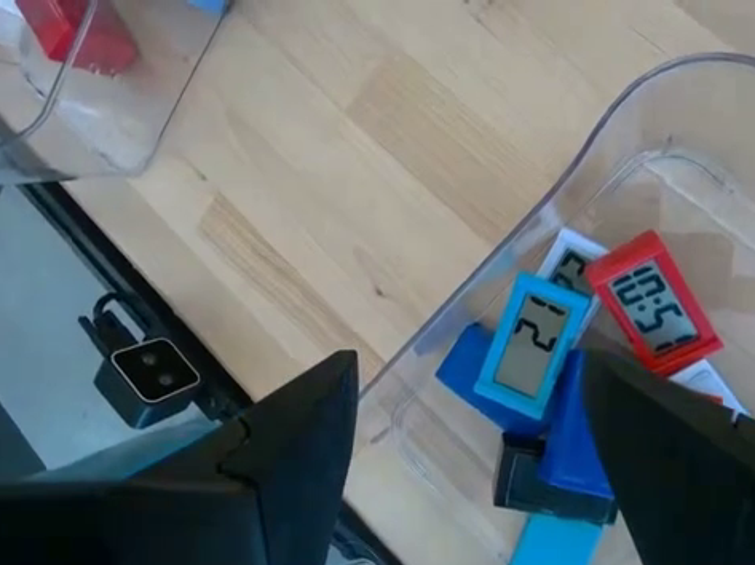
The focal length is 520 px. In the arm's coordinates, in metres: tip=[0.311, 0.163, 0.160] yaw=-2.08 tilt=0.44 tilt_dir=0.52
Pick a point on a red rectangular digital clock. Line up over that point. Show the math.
Red rectangular digital clock: at (632, 276)
Where the gripper would land: (566, 286)
Error right in the picture ~ 0.029 m
Error up in the picture ~ 0.006 m
Picture right, in the arm's axes = (cos(yaw), sin(yaw)) = (cos(-2.08), sin(-2.08)) = (-0.487, -0.873)
Picture up, in the arm's axes = (-sin(yaw), cos(yaw)) = (0.873, -0.487)
Move = error right * picture right + error up * picture up = 0.029 * (-0.487, -0.873) + 0.006 * (0.873, -0.487) = (-0.009, -0.028) m
Target = tip + move = (0.311, 0.163) + (-0.009, -0.028) = (0.302, 0.135) m
Length of the move = sqrt((-0.009)**2 + (-0.028)**2) = 0.029 m
Lined up before the move (within 0.02 m)? 0.029 >= 0.02, so no
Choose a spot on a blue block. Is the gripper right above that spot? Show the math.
Blue block: at (458, 369)
Where the gripper would land: (566, 286)
Error right in the picture ~ -0.055 m
Error up in the picture ~ -0.049 m
Picture right, in the arm's axes = (cos(yaw), sin(yaw)) = (cos(-2.08), sin(-2.08)) = (-0.487, -0.873)
Picture up, in the arm's axes = (-sin(yaw), cos(yaw)) = (0.873, -0.487)
Move = error right * picture right + error up * picture up = -0.055 * (-0.487, -0.873) + (-0.049) * (0.873, -0.487) = (-0.016, 0.072) m
Target = tip + move = (0.311, 0.163) + (-0.016, 0.072) = (0.295, 0.235) m
Length of the move = sqrt((-0.016)**2 + 0.072**2) = 0.074 m
Lined up (within 0.02 m)? 0.074 >= 0.02, so no
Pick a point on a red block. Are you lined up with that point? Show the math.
Red block: at (107, 53)
Where the gripper would land: (566, 286)
Error right in the picture ~ -0.239 m
Error up in the picture ~ 0.118 m
Picture right, in the arm's axes = (cos(yaw), sin(yaw)) = (cos(-2.08), sin(-2.08)) = (-0.487, -0.873)
Picture up, in the arm's axes = (-sin(yaw), cos(yaw)) = (0.873, -0.487)
Move = error right * picture right + error up * picture up = -0.239 * (-0.487, -0.873) + 0.118 * (0.873, -0.487) = (0.219, 0.151) m
Target = tip + move = (0.311, 0.163) + (0.219, 0.151) = (0.530, 0.314) m
Length of the move = sqrt(0.219**2 + 0.151**2) = 0.266 m
Lined up (within 0.02 m)? 0.266 >= 0.02, so no
